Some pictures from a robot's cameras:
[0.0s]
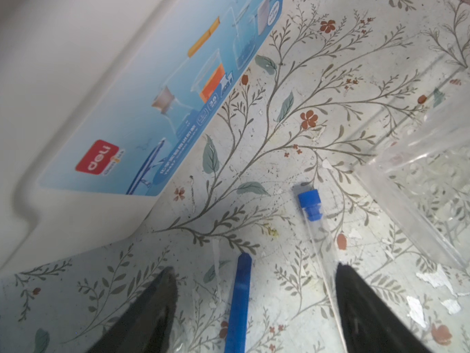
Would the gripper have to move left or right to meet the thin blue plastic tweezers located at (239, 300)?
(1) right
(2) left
2
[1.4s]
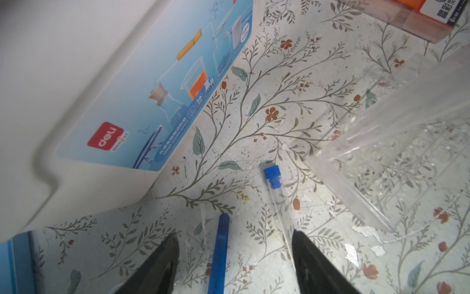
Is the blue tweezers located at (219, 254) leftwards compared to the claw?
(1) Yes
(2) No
1
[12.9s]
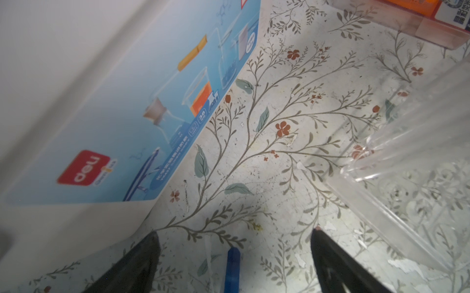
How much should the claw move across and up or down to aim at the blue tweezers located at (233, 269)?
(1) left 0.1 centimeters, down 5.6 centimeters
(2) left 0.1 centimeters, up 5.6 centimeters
1
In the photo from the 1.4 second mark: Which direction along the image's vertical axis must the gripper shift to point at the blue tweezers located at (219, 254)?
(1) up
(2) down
2
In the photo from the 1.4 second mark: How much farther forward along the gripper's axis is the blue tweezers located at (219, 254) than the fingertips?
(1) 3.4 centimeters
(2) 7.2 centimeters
1
